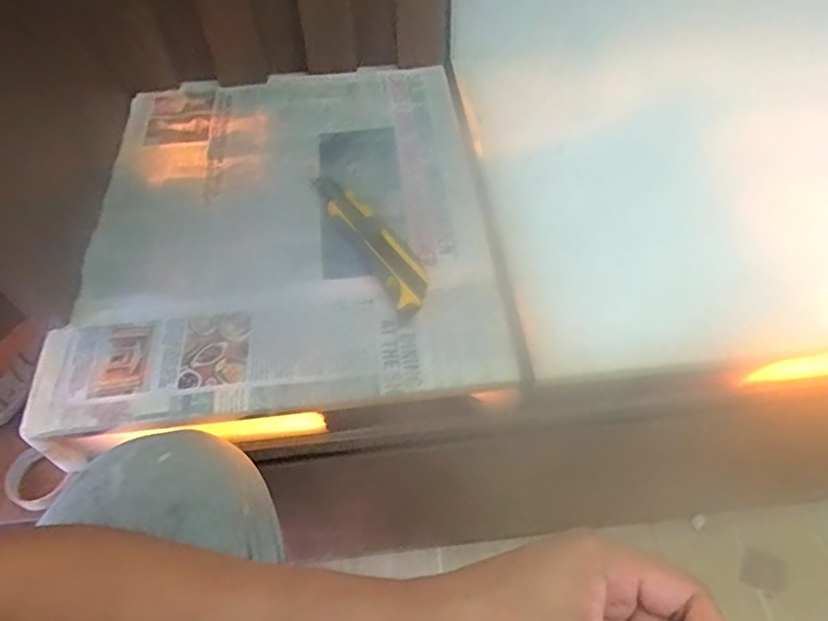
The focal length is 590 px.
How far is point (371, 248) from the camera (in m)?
0.491
